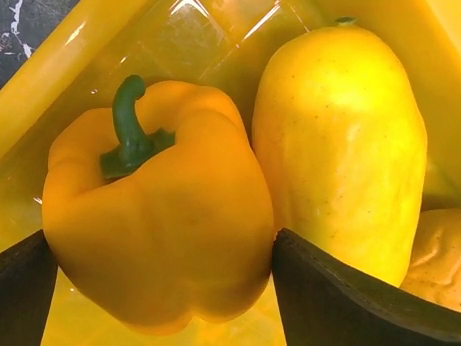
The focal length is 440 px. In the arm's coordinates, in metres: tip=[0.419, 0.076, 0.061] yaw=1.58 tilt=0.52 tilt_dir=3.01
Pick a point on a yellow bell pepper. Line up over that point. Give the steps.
Yellow bell pepper: pixel (157, 211)
Going straight down, the gripper lands at: (145, 231)
Gap right in the image ≈ 0.002 m
Gap up in the image ≈ 0.022 m
Image right, in the arm's axes = (cos(yaw), sin(yaw)) = (cos(1.58), sin(1.58)) = (-0.009, 1.000)
Image up, in the arm's axes = (-sin(yaw), cos(yaw)) = (-1.000, -0.009)
Move = gap right × image right + gap up × image up = 0.002 × (-0.009, 1.000) + 0.022 × (-1.000, -0.009) = (-0.022, 0.002) m
New position = tip + move = (0.419, 0.076) + (-0.022, 0.002) = (0.397, 0.078) m
Length of the move = √((-0.022)² + 0.002²) = 0.022 m
Lined up before moving (within 0.02 m)? 0.022 ≥ 0.02, so no
